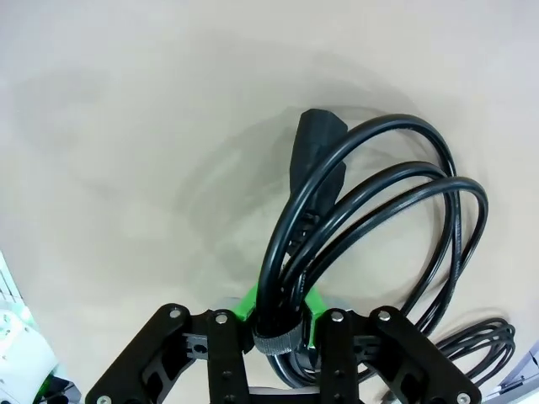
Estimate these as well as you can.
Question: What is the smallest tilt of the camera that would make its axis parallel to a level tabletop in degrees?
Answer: 64

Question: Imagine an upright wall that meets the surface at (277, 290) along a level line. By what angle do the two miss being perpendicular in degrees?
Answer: 33

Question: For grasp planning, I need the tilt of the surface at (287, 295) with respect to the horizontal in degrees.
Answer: 8

